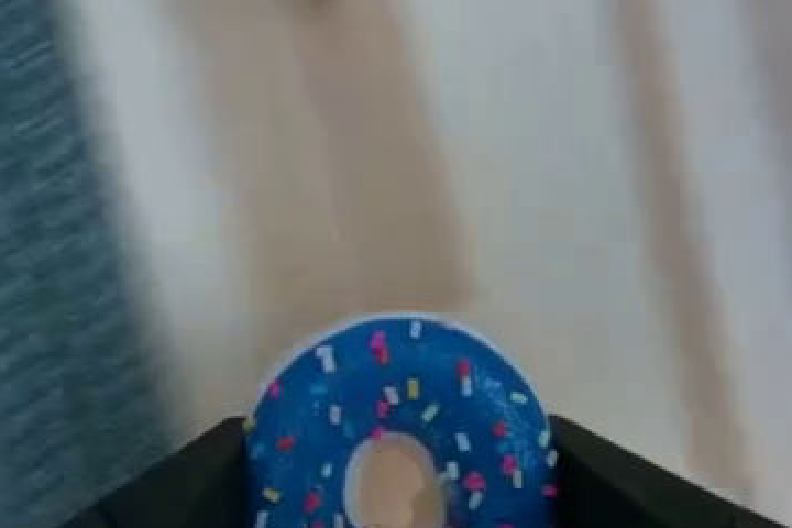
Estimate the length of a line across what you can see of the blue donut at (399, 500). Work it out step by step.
True span ≈ 3.8 cm
Edge pixels: (250, 500), (551, 506)
Apparent span = sqrt((551 - 250)^2 + (506 - 500)^2) = 301 px
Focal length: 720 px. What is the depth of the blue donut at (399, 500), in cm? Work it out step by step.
Depth = focal length * true span / apparent span = 720 * 3.8 / 301 = 9.1 cm
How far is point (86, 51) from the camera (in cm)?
11.9
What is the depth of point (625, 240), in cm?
12.4
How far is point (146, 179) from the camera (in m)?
0.12
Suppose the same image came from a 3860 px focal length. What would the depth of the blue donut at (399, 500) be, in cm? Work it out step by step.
Depth = focal length * true span / apparent span = 3860 * 3.8 / 301 = 48.7 cm
